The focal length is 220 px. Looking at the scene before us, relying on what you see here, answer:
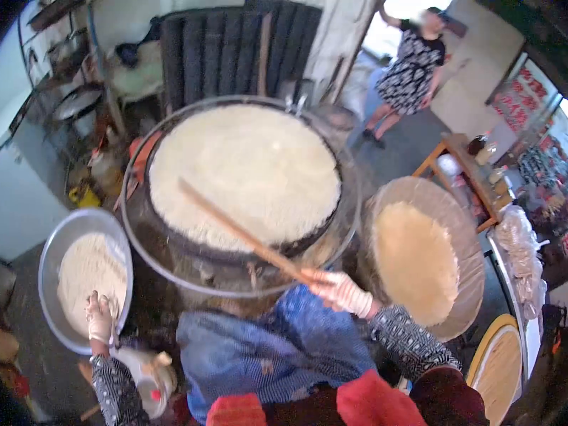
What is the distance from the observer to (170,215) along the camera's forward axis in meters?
0.515

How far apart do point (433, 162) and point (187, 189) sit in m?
1.172

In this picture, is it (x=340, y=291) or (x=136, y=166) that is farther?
(x=136, y=166)

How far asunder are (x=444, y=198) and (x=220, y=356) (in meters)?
1.172

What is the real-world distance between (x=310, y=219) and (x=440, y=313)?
2.684ft

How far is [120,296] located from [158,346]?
247mm

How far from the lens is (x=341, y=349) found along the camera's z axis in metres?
0.452

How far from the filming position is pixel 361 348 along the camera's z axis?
0.451m

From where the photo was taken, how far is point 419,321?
75.2 cm

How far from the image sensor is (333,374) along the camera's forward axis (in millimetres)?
395

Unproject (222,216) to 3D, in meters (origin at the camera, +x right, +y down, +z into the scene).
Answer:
(-0.156, 0.009, 0.540)

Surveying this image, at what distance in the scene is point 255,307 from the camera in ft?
2.949

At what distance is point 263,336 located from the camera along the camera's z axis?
1.772 ft

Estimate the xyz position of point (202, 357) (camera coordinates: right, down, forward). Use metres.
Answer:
(-0.204, 0.354, 0.423)

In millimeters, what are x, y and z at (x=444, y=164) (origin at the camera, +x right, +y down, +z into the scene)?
(866, -263, 921)

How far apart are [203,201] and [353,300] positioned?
1.413ft

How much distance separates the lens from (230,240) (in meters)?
0.520

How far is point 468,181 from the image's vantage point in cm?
84.3

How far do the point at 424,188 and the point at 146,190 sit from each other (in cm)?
115.5
